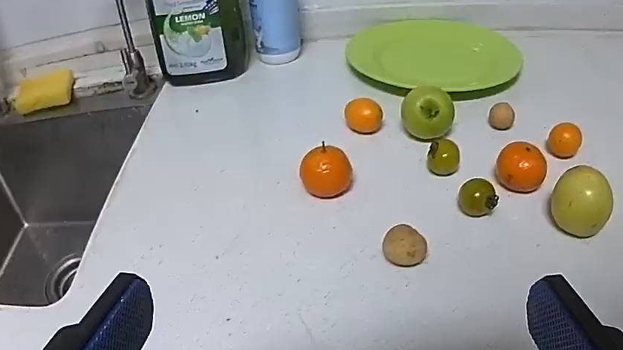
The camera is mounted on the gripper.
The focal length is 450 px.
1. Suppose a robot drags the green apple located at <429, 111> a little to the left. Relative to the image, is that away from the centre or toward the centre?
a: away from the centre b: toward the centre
b
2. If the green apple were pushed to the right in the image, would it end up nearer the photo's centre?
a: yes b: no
b
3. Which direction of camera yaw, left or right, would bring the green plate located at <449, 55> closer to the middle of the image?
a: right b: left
a
